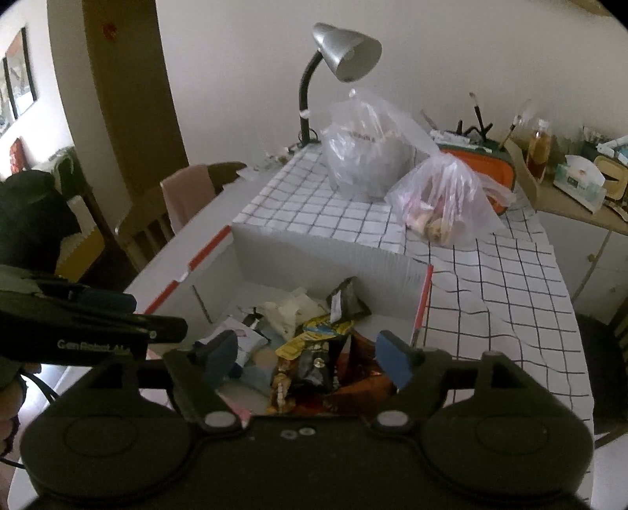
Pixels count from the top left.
Range to point (542, 179) in centimeters? Approx. 58.2 cm
Say the depth of point (317, 244). I need it in centimeters. Approx. 36.3 cm
Point (295, 45) further away than point (337, 165)? True or false? True
How far into the scene is point (391, 179), counting from the camera in centimeters? Approx. 57.7 cm
Depth check: which is nearer the camera, point (214, 119) or point (466, 193)? Point (466, 193)
How long would a straight line from point (466, 193) to point (337, 165) be in centimeters? Approx. 28.5 cm
